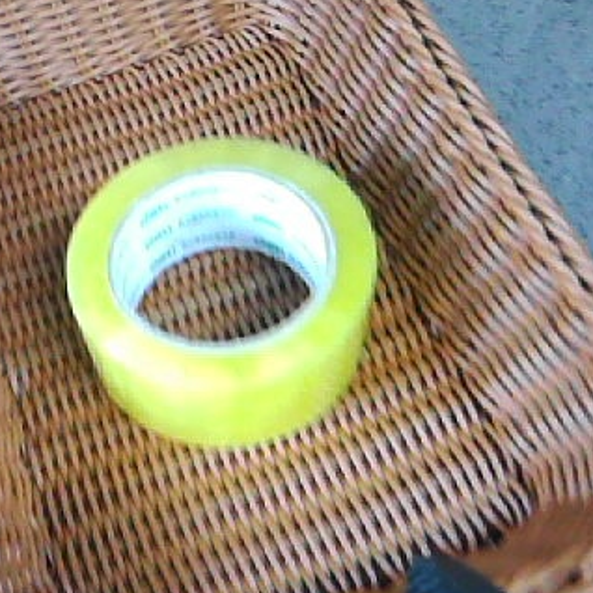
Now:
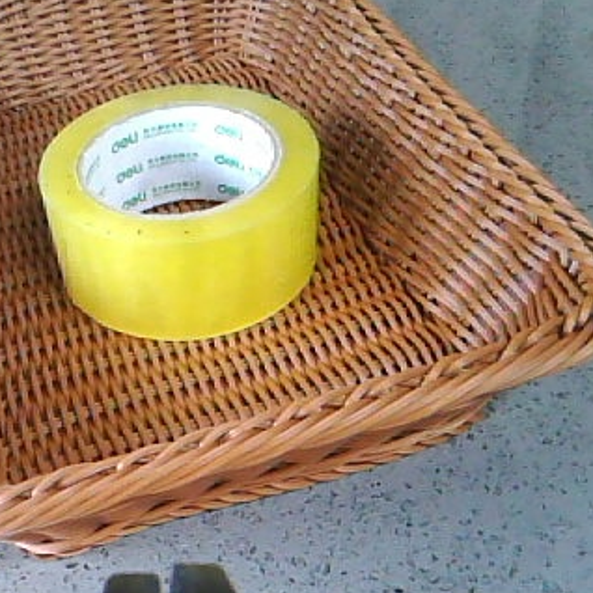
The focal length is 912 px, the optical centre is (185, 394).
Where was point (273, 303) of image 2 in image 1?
[322, 402]
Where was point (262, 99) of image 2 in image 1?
[307, 165]
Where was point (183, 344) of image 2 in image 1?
[229, 448]
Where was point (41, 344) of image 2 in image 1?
[79, 445]
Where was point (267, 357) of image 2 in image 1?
[318, 469]
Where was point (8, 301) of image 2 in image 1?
[37, 385]
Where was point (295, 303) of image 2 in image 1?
[345, 395]
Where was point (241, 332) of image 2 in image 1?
[289, 434]
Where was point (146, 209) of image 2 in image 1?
[176, 268]
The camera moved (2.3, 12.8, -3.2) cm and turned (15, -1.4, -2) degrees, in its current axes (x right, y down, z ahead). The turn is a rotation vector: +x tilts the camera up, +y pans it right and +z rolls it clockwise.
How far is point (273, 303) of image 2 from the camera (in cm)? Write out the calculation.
Match in image 1: (322, 402)
Lens distortion: small
With the camera's turn undone = (322, 402) rotated by (-15, 1.4, 2) degrees = (346, 653)
Shift in y = 653 - 303 = 350 px
Pixels from centre = 653 - 394 = 259 px
Depth = (focal length * move down - pixels from centre * move ahead) / shift = (912 * 12.8 - 259 * (-3.2)) / 350 = (11673.6 - (-828.8)) / 350 = 12502.4 / 350 = 35.7 cm
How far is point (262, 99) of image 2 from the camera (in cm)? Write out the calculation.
Match in image 1: (307, 165)
Lens distortion: small
With the camera's turn undone = (307, 165) rotated by (-15, 1.4, 2) degrees = (330, 413)
Shift in y = 413 - 99 = 314 px
Pixels from centre = 413 - 394 = 19 px
Depth = (focal length * move down - pixels from centre * move ahead) / shift = (912 * 12.8 - 19 * (-3.2)) / 314 = (11673.6 - (-60.8)) / 314 = 11734.4 / 314 = 37.4 cm
